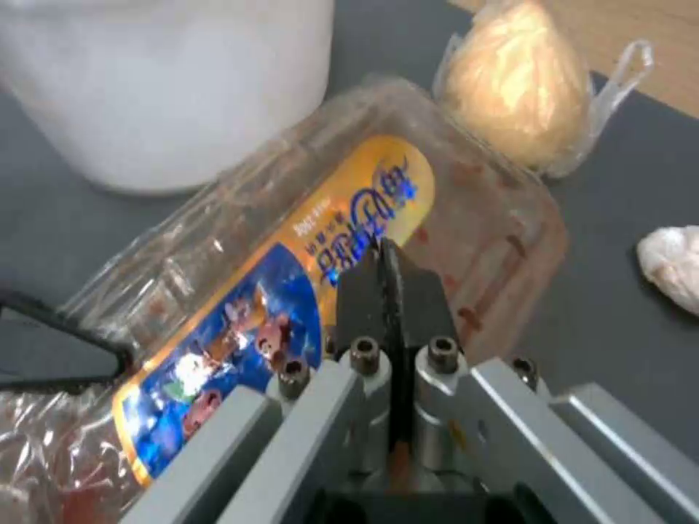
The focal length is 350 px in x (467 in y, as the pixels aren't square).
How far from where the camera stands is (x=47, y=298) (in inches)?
7.24

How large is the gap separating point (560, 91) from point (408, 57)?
143 millimetres

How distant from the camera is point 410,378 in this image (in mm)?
93

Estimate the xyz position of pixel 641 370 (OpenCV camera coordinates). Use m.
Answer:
(0.118, 0.033, 0.145)

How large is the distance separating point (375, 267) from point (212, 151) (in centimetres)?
11.5

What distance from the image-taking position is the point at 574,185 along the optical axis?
20.3 cm

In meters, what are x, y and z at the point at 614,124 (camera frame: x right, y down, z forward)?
(0.173, -0.068, 0.234)

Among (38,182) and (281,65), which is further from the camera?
(38,182)

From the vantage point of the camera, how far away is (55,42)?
0.452 ft

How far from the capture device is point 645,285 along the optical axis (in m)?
0.166

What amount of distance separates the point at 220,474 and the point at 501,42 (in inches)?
7.54

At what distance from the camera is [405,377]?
93mm

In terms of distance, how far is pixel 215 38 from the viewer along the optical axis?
0.504 feet

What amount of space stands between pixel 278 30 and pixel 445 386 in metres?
0.150

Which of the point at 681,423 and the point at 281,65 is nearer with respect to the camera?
the point at 681,423

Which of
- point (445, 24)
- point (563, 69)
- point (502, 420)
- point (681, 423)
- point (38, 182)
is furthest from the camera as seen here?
point (445, 24)

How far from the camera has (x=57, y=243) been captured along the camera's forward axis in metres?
0.204

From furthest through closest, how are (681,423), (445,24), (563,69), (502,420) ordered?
(445,24)
(563,69)
(681,423)
(502,420)

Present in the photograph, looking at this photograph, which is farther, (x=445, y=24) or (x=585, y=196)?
(x=445, y=24)

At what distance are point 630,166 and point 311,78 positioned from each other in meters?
0.195

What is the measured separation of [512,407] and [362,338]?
0.122 feet

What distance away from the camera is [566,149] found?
184 mm

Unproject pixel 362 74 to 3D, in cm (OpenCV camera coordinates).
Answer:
(0.8, -10.9, 27.7)
